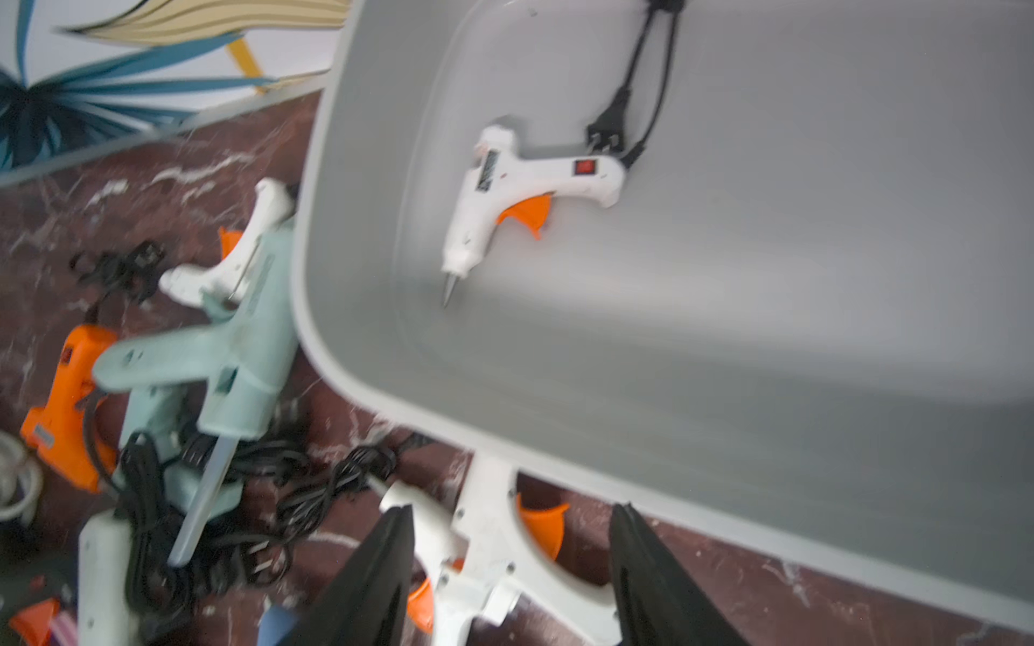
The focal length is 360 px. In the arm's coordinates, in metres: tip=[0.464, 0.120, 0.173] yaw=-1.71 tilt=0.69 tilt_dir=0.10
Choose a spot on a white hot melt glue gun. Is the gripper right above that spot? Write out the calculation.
White hot melt glue gun: pixel (503, 178)
Going straight down, the gripper lands at: (538, 475)
Gap right in the image ≈ -0.029 m
Gap up in the image ≈ 0.168 m
Image right, in the arm's axes = (cos(yaw), sin(yaw)) = (cos(-1.71), sin(-1.71)) = (-0.139, -0.990)
Image up, in the arm's axes = (-sin(yaw), cos(yaw)) = (0.990, -0.139)
Move = gap right × image right + gap up × image up = -0.029 × (-0.139, -0.990) + 0.168 × (0.990, -0.139) = (0.170, 0.005) m
New position = tip + move = (0.464, 0.120) + (0.170, 0.005) = (0.634, 0.125) m
Length of the move = √(0.170² + 0.005²) = 0.170 m
Lined up (within 0.02 m)? 0.170 ≥ 0.02, so no
